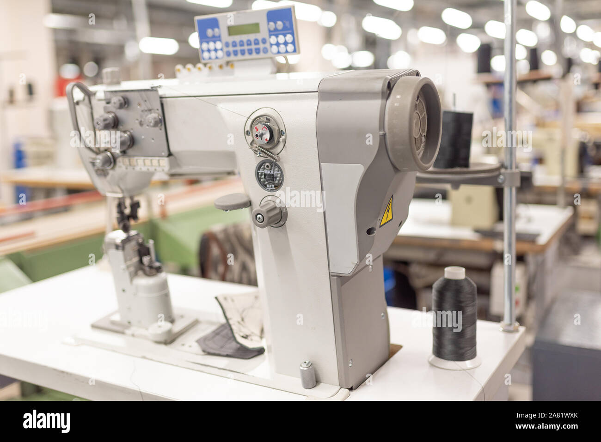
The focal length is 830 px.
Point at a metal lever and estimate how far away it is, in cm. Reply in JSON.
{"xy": [72, 107], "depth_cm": 150.7}
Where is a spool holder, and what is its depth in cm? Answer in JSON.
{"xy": [474, 176], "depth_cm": 143.4}
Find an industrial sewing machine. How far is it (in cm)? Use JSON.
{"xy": [272, 162], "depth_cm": 131.1}
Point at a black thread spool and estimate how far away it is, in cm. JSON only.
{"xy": [452, 323], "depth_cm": 135.9}
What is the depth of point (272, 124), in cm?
128.3
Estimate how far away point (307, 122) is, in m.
1.26
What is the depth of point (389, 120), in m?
1.20
